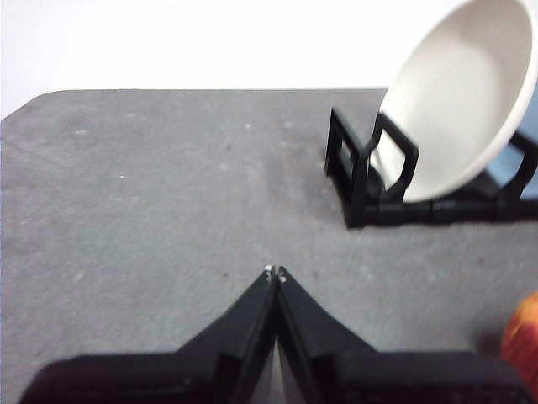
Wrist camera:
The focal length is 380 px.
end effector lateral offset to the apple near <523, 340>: 132 millimeters to the right
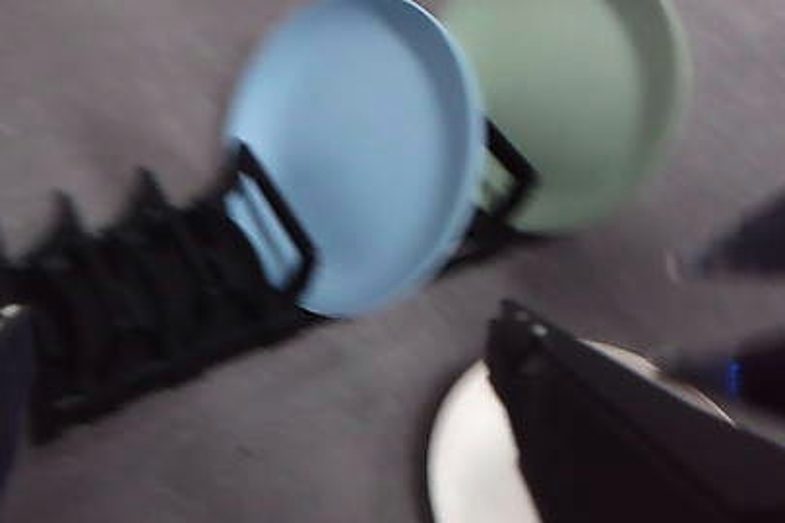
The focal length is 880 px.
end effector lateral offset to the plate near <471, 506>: 115 millimeters to the right
